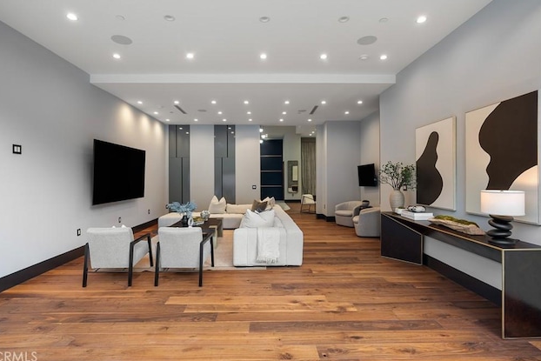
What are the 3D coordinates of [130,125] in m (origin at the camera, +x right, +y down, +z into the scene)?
(-3.55, -1.39, 6.33)

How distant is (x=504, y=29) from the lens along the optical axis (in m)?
2.76

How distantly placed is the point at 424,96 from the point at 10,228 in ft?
20.6

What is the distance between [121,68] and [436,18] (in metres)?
5.02

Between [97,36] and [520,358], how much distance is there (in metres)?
5.80

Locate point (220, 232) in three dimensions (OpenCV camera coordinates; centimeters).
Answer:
(-118, 122, 591)

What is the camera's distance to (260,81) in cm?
484

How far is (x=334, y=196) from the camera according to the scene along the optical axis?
8.43 metres

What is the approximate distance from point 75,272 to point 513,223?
5.73 metres

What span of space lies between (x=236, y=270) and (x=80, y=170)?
3401 millimetres

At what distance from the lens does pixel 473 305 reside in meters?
2.87

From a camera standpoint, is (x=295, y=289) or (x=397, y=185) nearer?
(x=295, y=289)

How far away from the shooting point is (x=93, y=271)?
383cm

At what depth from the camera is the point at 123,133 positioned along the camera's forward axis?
5.96 metres

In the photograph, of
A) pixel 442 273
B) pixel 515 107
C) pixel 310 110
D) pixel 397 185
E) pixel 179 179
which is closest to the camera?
pixel 515 107

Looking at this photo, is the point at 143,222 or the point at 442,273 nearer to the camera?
the point at 442,273

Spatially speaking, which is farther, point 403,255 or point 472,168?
point 403,255

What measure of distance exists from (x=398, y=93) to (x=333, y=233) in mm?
3596

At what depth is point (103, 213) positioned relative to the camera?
17.0ft

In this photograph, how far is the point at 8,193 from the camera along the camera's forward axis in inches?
126

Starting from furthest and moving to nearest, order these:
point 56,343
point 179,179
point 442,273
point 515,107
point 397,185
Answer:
1. point 179,179
2. point 397,185
3. point 442,273
4. point 515,107
5. point 56,343

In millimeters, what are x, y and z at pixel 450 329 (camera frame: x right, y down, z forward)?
(1701, 1409, 2422)

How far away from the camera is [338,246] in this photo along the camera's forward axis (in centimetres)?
531
